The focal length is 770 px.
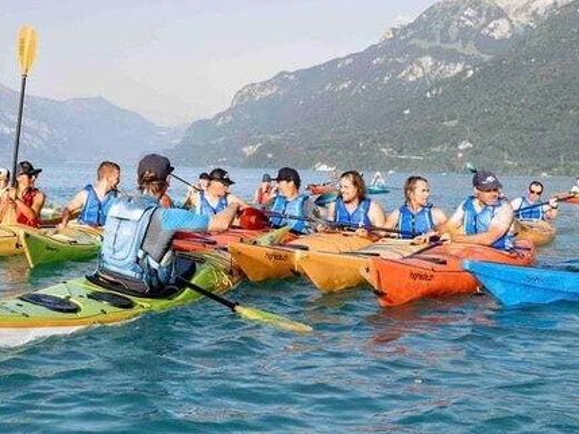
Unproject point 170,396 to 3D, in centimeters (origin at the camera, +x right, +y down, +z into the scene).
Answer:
(-128, 192, 819)

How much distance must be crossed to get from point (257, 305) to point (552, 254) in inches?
605

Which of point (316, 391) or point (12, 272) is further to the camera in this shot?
point (12, 272)

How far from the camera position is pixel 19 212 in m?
19.4

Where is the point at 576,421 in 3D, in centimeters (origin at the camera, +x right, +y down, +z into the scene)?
(282, 202, 822)

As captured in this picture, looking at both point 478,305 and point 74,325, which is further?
point 478,305

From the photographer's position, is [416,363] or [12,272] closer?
[416,363]

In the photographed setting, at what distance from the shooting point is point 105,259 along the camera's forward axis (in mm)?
11132

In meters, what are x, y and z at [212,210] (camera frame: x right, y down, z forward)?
(-1.93, -0.15, 18.92)

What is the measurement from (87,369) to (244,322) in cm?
393

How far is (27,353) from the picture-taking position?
9.14 metres

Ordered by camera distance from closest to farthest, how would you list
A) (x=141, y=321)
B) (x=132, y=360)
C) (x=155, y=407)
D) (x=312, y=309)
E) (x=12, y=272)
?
(x=155, y=407) < (x=132, y=360) < (x=141, y=321) < (x=312, y=309) < (x=12, y=272)

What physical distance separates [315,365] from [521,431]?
2.89 m

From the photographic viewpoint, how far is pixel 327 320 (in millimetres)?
13118

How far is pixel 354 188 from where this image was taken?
18.1m

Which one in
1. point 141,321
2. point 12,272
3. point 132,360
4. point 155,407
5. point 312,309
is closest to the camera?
point 155,407

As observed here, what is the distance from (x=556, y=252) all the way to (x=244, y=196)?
49.8 meters

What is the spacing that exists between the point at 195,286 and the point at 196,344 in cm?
93

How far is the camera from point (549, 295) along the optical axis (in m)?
14.5

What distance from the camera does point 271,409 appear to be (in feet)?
26.3

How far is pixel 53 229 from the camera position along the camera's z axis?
19568mm

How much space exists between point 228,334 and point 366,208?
7741 millimetres

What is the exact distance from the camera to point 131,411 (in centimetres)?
759
